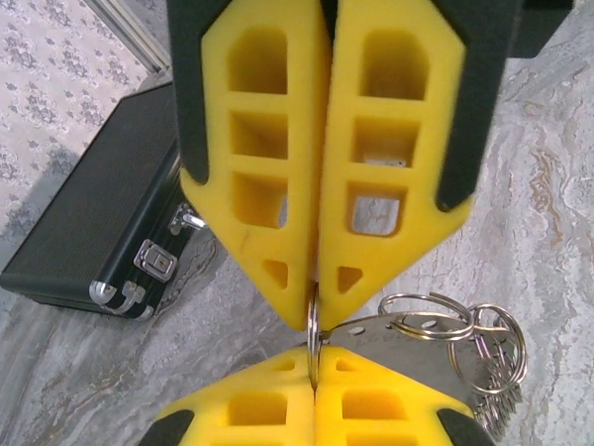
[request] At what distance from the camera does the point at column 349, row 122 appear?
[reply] About 0.063 metres
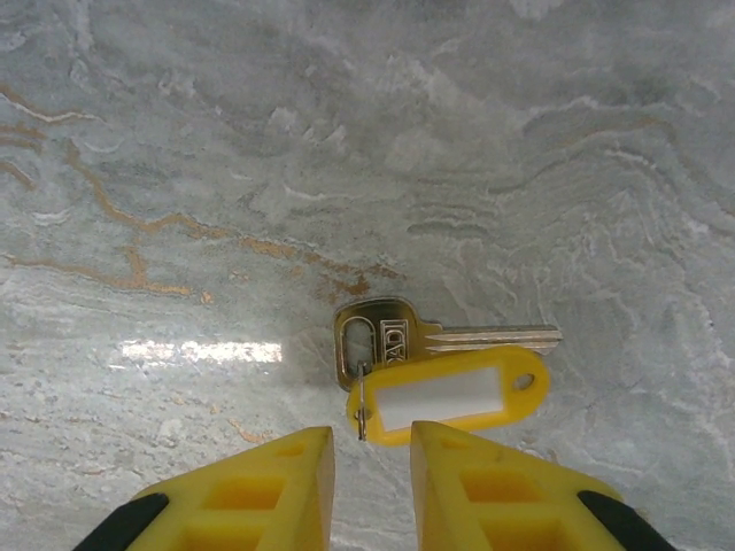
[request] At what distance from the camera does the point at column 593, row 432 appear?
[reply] About 0.113 metres
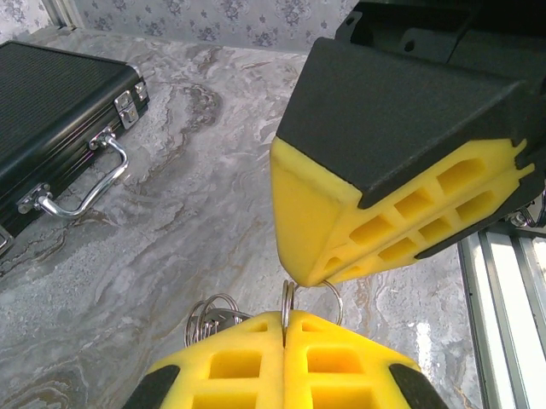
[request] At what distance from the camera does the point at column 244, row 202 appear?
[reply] About 0.345 metres
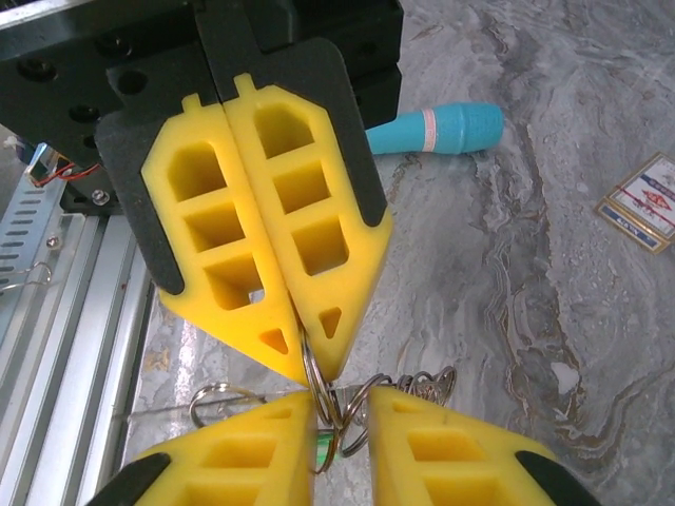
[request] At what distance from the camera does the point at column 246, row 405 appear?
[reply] About 0.269 metres
